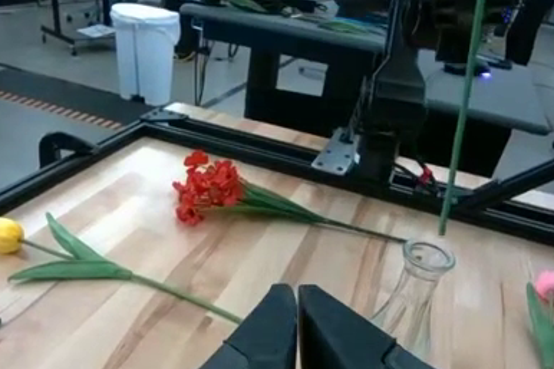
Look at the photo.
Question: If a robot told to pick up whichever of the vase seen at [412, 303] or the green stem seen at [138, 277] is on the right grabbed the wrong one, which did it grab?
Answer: the green stem

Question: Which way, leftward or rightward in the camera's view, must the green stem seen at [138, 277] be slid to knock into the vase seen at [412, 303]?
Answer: rightward

